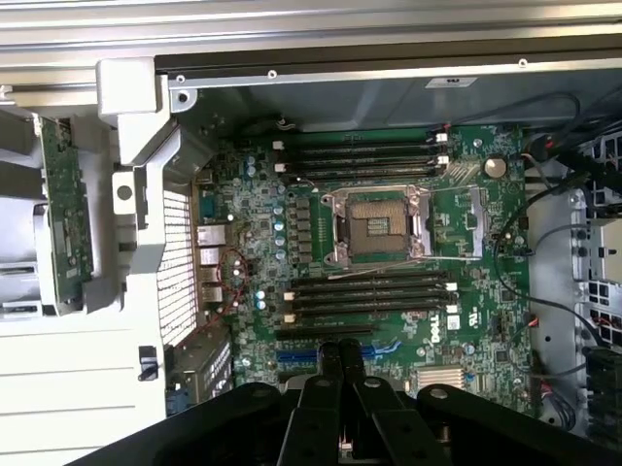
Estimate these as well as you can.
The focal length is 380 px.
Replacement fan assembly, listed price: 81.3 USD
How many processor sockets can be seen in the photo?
Just one
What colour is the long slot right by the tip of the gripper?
Blue
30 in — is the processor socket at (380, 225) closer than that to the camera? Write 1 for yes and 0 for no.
1
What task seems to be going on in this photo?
A gripper appears to be assembling or servicing the inside of a computer.
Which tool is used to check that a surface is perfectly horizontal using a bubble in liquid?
A spirit level
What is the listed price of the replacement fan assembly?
The listed price is 81.3 USD.
